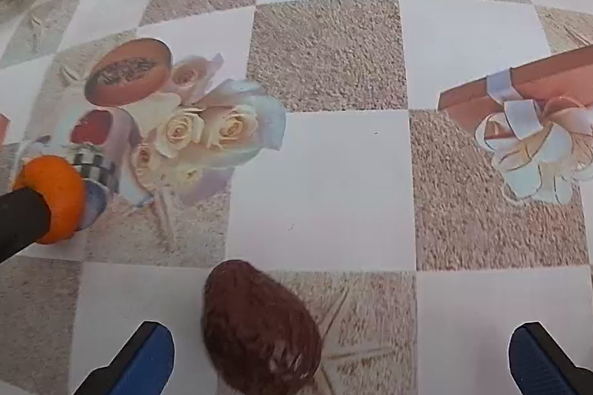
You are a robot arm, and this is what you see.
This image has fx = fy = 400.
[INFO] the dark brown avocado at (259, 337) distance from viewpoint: 9.7 cm
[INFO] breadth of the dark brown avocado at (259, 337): 3.8 cm
